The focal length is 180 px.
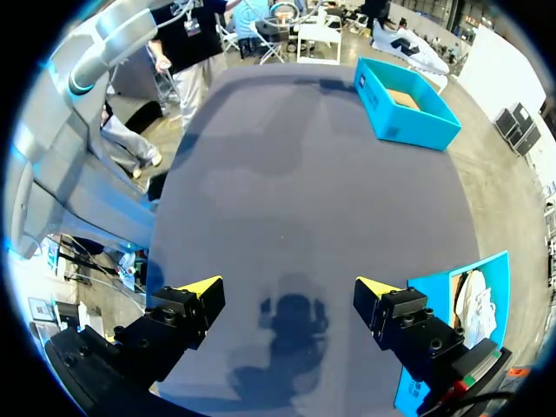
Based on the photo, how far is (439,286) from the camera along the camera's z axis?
12.35 inches

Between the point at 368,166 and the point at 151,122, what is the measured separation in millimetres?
2814

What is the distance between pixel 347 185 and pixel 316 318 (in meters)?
0.310

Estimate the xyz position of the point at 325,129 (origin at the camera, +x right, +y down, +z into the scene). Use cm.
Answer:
(10.5, -24.9, 49.9)

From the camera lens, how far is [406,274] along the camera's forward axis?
1.118 feet

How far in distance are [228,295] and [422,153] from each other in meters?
0.692

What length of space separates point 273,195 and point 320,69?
28.38 inches

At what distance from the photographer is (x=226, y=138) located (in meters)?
0.502

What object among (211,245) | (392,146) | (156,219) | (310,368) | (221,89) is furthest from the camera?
(221,89)

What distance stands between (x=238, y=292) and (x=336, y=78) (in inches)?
34.25

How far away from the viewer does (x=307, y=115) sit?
52.5cm

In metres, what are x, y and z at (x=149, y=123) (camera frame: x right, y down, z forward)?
(-2.000, -1.281, 1.802)

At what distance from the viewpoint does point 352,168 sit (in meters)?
0.446

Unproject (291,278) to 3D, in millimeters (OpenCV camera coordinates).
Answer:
(3, 131, 354)

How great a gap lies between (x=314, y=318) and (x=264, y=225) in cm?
22.5

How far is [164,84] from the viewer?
4.432ft

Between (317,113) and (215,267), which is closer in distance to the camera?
(215,267)

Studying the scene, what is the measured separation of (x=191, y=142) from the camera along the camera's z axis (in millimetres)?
508

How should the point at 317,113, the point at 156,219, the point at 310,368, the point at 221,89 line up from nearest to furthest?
the point at 310,368, the point at 156,219, the point at 317,113, the point at 221,89

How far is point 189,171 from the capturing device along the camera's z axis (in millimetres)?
463

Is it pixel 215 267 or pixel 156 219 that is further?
pixel 156 219

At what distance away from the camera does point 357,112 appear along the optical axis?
0.532 m

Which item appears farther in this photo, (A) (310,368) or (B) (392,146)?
(B) (392,146)
